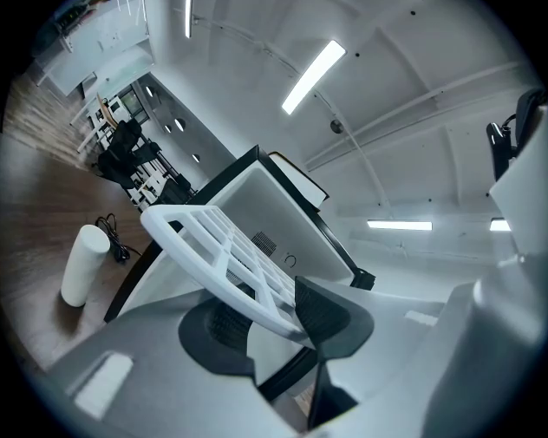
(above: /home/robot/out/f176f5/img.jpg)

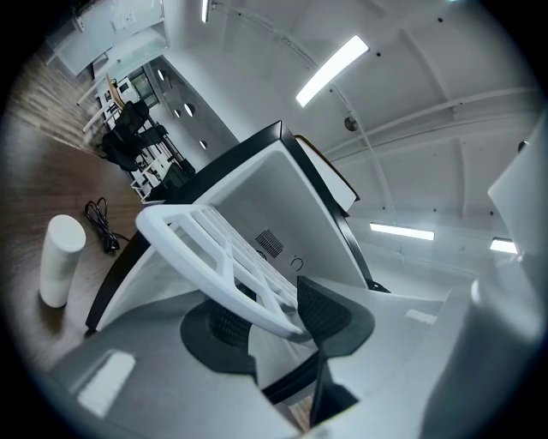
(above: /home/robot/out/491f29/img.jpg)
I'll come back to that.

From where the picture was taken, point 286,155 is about 0.15 m away.
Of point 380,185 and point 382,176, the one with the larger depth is point 380,185.
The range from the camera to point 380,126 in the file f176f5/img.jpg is 1.35 m.
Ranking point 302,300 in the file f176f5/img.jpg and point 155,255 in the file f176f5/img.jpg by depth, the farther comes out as point 155,255 in the file f176f5/img.jpg.
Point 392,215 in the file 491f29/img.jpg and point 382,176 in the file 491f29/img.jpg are 1.08 m apart.
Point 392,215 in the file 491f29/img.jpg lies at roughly 2.14 m from the camera.
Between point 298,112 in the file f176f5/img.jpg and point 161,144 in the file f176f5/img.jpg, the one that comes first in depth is point 298,112 in the file f176f5/img.jpg.
